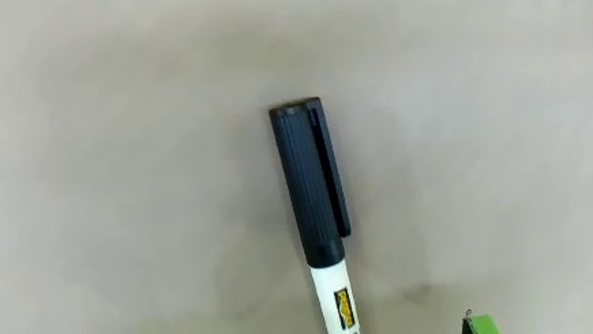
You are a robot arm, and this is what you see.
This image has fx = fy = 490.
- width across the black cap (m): 0.015
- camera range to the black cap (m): 0.141
